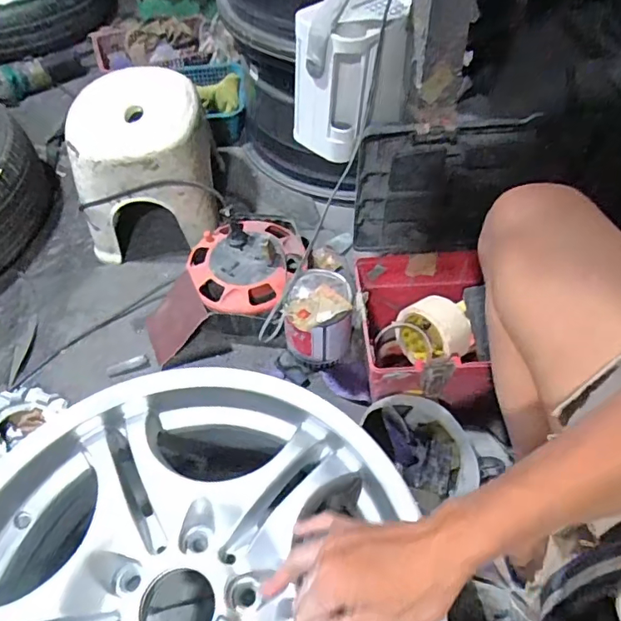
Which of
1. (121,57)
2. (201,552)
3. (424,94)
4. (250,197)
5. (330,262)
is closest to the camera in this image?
(201,552)

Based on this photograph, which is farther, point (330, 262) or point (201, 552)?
point (330, 262)

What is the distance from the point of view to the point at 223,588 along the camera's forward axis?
0.467m

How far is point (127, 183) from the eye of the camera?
81.0cm

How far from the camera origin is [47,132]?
115.0cm

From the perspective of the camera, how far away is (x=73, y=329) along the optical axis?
853 millimetres

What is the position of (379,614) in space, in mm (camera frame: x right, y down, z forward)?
(45, 198, 331)

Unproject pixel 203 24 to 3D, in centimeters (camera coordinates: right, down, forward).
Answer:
(-25.9, -69.3, 123.5)

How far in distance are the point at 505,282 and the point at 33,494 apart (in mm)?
522

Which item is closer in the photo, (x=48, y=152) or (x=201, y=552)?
(x=201, y=552)

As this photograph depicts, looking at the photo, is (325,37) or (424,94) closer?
(325,37)

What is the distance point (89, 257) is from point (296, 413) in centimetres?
59.3

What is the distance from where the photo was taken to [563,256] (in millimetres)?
422

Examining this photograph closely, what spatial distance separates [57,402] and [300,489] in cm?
45.4

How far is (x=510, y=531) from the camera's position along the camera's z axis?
0.327m

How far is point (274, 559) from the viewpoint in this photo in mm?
474

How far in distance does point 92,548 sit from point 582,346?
0.472 meters

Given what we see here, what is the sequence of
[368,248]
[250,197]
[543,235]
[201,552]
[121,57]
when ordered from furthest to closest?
1. [121,57]
2. [250,197]
3. [368,248]
4. [201,552]
5. [543,235]

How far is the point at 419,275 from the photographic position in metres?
0.760

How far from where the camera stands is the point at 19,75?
1.205m

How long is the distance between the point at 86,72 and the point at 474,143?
1107 millimetres

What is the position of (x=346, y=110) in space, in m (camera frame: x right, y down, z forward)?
(0.044, -0.245, 0.624)

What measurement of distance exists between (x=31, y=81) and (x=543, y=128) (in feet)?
3.852
